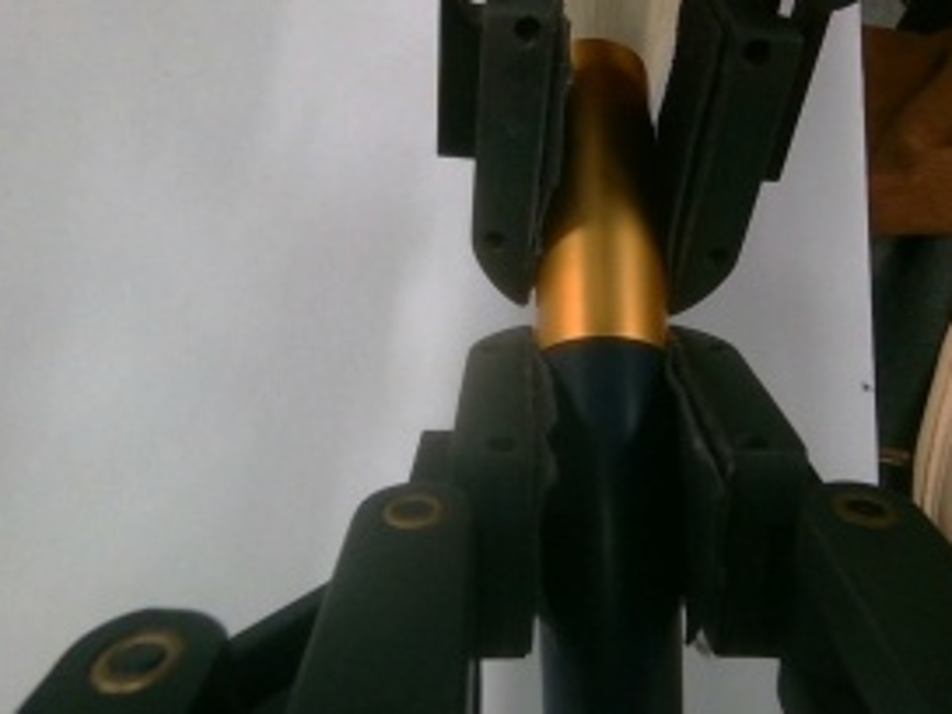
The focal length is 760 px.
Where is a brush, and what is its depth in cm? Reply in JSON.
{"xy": [610, 509], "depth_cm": 7.7}
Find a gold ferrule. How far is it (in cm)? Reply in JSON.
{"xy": [600, 281], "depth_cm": 8.6}
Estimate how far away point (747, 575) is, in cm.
7.1
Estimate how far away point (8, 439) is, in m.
0.15
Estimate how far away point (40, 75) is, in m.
0.17
